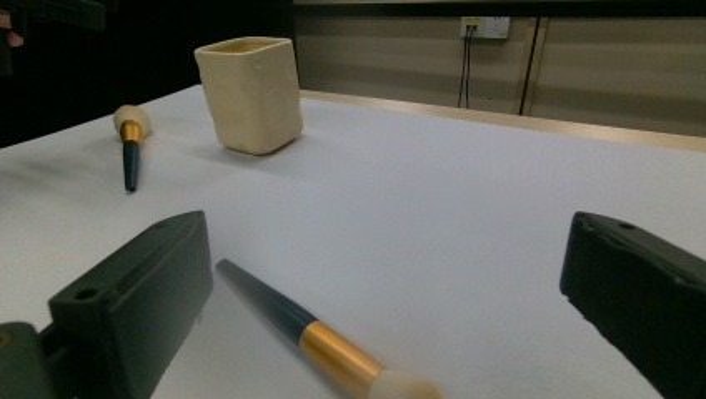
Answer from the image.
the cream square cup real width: 10 cm
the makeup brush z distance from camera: 41 cm
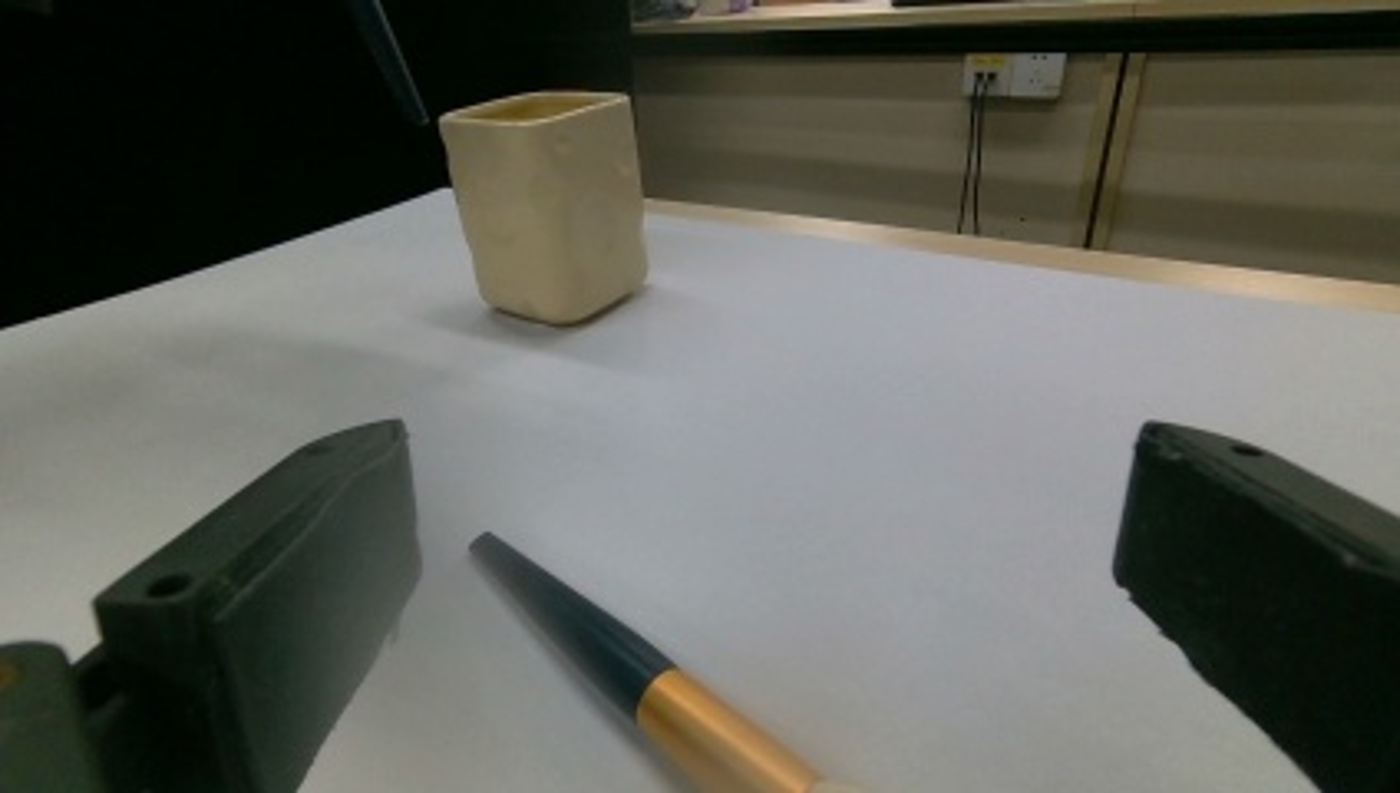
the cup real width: 10 cm
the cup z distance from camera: 35 cm
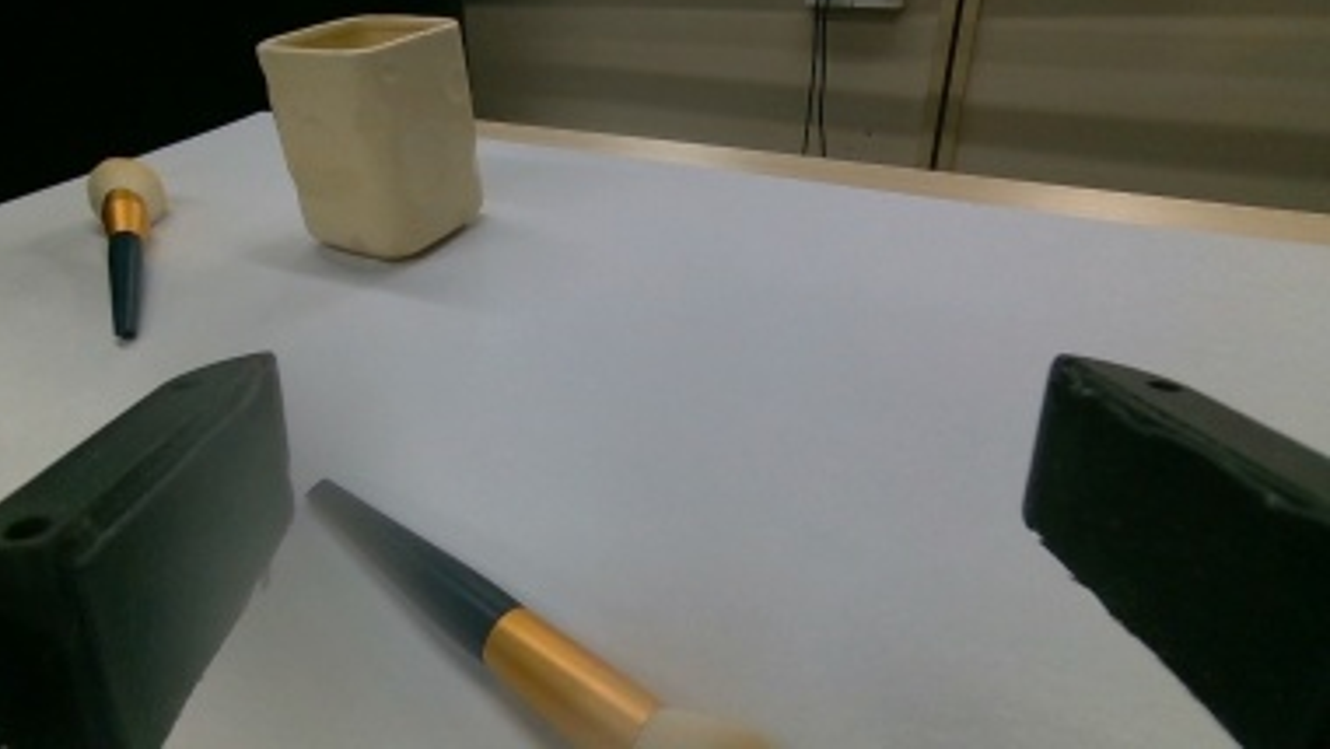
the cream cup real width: 10 cm
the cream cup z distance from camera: 35 cm
